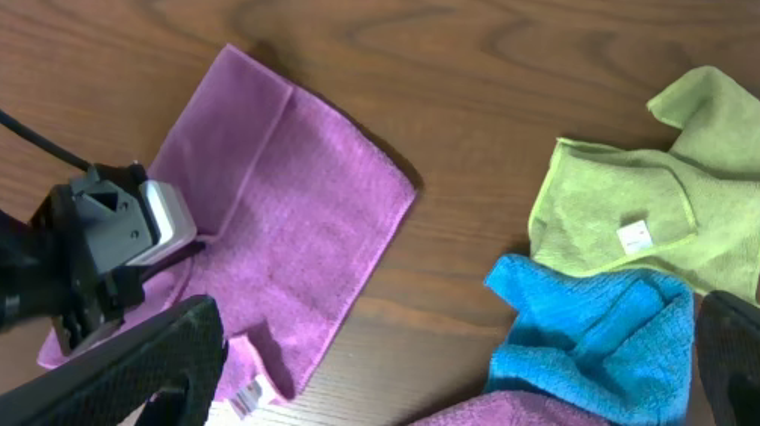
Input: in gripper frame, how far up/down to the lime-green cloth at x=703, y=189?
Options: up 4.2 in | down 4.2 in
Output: down 4.2 in
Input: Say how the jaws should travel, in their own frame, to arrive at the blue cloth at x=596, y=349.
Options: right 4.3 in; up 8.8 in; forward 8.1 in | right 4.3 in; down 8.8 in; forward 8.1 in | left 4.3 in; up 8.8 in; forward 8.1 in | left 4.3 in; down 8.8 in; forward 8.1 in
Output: right 4.3 in; down 8.8 in; forward 8.1 in
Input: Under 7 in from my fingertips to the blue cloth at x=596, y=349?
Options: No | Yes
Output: No
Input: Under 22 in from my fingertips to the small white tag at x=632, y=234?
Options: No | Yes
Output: Yes
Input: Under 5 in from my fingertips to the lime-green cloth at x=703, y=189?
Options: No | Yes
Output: No
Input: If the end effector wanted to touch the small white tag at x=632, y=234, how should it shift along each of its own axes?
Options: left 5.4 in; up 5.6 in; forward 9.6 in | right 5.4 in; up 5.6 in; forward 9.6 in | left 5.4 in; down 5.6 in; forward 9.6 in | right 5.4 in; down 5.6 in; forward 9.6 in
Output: right 5.4 in; down 5.6 in; forward 9.6 in
